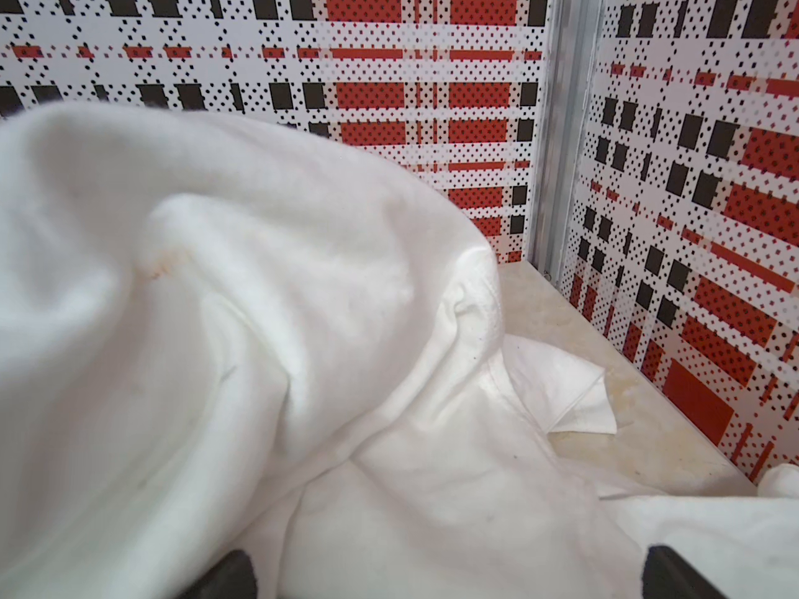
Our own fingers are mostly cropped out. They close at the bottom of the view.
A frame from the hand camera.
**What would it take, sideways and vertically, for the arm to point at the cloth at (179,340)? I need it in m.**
To face the cloth at (179,340) head-on, the hand should translate 0.059 meters to the left and 0.046 meters up.

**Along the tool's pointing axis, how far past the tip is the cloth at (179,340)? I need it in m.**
Along the gripper's pointing direction, the cloth at (179,340) lies ahead of the fingertips by 0.020 meters.

